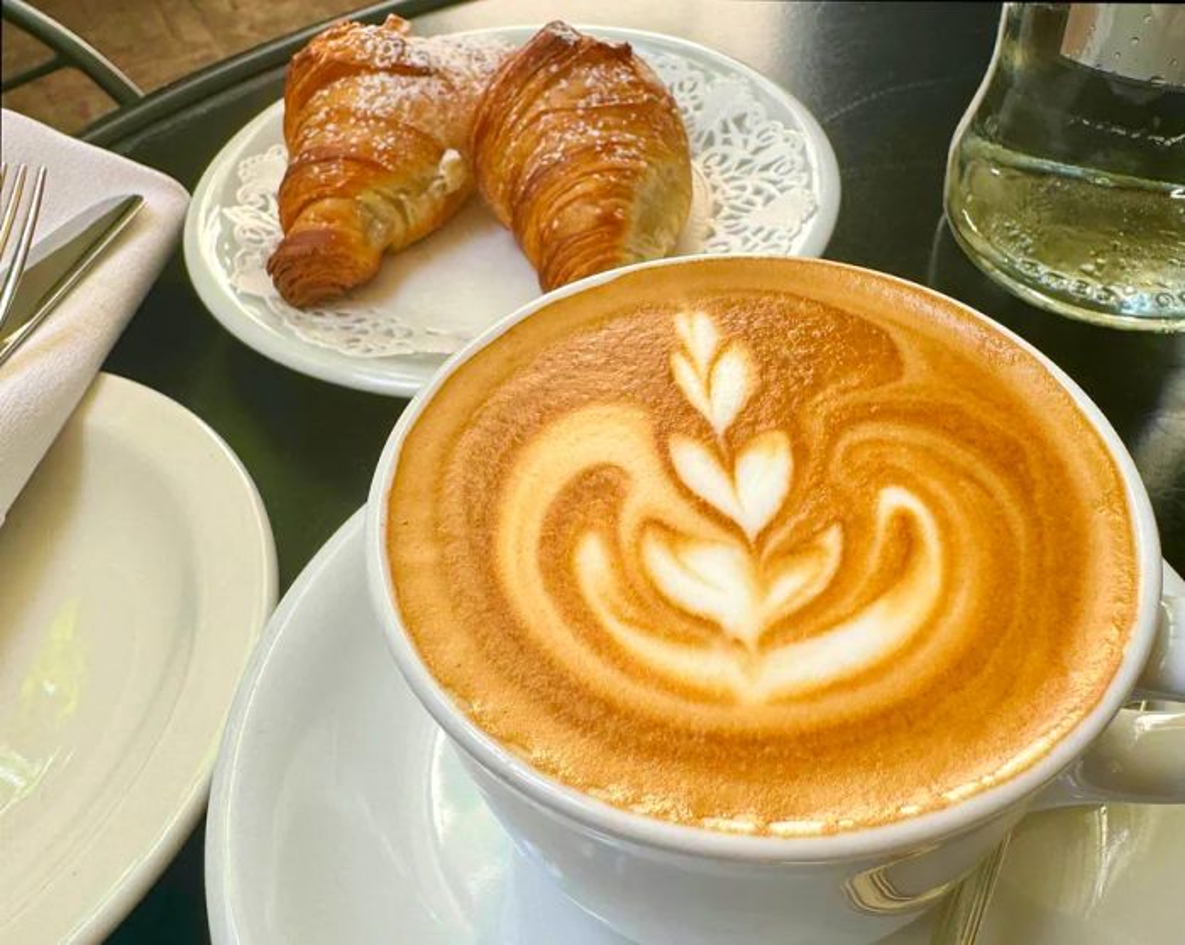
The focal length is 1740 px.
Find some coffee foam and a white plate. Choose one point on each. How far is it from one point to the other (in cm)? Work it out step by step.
Coffee foam: pixel (764, 546), depth ≈ 26.6 cm
White plate: pixel (474, 251), depth ≈ 44.0 cm
Offset across the image ≈ 8.7 cm
Depth offset = 44.0 - 26.6 = 17.4 cm
Total distance = sqrt(offset across the image^2 + depth offset^2) = sqrt(8.7^2 + 17.4^2) = 19.5 cm
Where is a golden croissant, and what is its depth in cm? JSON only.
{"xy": [373, 149], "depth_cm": 43.5}
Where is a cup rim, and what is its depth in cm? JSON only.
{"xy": [705, 837], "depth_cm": 23.6}
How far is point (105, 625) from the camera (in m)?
0.338
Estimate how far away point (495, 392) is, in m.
0.282
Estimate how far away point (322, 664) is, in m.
0.301
